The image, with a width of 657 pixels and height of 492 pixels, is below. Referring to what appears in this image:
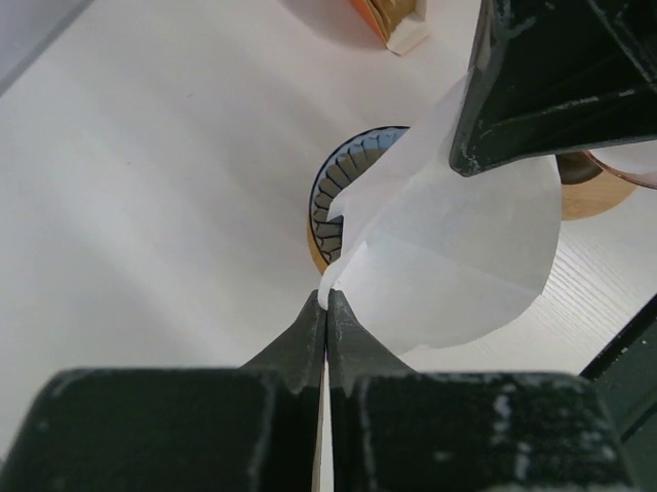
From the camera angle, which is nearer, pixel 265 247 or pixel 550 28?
pixel 550 28

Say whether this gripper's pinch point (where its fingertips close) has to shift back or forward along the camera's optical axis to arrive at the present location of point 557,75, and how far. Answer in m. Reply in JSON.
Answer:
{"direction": "back", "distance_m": 0.025}

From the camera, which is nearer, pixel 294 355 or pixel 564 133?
pixel 294 355

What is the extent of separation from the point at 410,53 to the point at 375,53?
3.9 centimetres

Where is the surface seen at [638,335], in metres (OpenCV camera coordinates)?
(0.318, 0.090, 0.413)

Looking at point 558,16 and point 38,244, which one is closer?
point 558,16

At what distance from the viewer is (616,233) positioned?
1.385ft

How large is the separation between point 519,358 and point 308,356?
0.403 m

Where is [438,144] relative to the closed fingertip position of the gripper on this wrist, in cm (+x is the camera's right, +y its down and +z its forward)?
(4.5, -6.0, 1.2)

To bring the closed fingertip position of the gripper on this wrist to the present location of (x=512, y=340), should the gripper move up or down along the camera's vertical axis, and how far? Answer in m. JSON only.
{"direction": "down", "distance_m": 0.080}

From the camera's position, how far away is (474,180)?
16.6 cm

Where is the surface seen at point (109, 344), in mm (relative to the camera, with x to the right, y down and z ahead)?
(-255, 110, 455)

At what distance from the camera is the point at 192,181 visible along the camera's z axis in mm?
461

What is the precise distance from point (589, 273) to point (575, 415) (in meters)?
0.465

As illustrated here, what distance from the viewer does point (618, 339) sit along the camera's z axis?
1.361 feet

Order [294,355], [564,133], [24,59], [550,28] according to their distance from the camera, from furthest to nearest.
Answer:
[24,59] > [564,133] > [550,28] > [294,355]

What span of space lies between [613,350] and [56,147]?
26.27 inches

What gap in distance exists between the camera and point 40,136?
479mm

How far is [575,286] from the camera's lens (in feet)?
1.383

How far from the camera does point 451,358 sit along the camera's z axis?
1.398ft

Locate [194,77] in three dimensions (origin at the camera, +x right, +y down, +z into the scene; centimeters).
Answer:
(-16.2, -20.3, 47.0)

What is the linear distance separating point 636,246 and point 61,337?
0.646m

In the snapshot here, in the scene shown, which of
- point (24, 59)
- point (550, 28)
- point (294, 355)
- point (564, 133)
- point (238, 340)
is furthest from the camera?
point (24, 59)

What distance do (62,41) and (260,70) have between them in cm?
25.2

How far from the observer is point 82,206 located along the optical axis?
0.469 metres

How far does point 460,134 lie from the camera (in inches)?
6.11

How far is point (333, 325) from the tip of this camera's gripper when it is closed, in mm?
43
